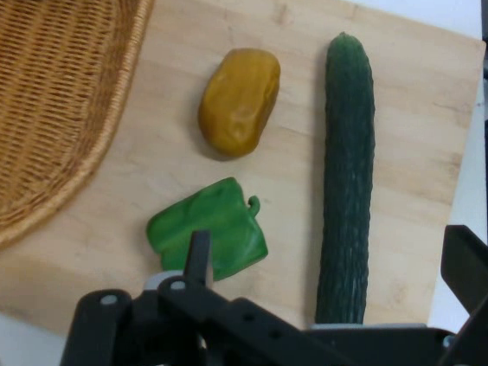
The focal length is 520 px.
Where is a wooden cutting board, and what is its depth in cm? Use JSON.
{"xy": [91, 248], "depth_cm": 39.2}
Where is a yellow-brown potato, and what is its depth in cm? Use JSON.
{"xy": [241, 93], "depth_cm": 39.6}
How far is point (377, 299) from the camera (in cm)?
38.7
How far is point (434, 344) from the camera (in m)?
0.111
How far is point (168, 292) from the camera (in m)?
0.133
